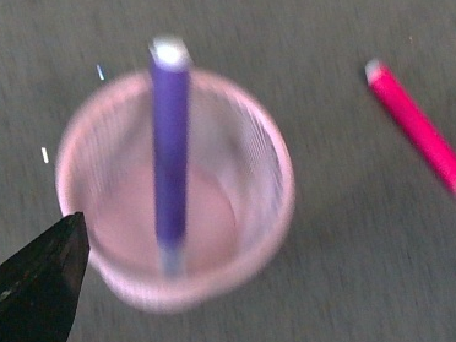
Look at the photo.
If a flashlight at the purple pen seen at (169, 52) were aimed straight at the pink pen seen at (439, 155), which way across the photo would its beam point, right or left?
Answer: right
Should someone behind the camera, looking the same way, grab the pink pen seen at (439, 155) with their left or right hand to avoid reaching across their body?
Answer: right
